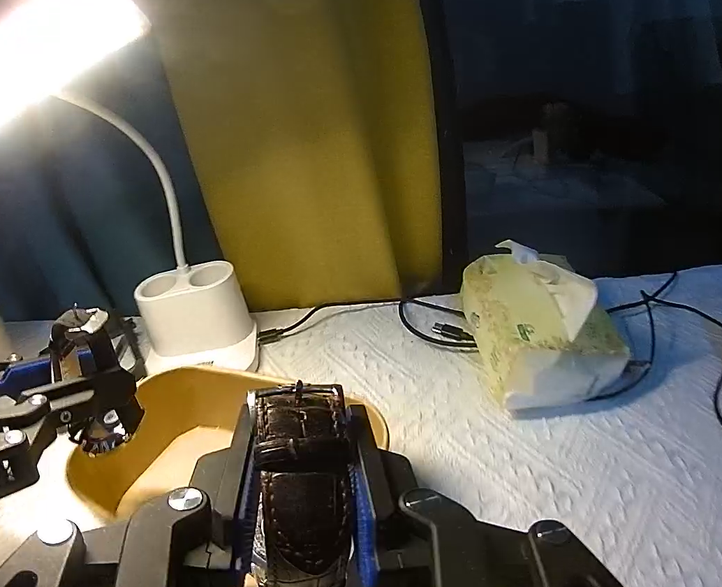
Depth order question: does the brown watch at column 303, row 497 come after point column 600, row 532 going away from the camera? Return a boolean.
False
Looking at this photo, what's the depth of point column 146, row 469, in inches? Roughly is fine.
9in.
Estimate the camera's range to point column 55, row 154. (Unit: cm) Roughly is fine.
34cm.
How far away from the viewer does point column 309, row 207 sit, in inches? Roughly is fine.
14in.
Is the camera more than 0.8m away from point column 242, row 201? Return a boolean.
False
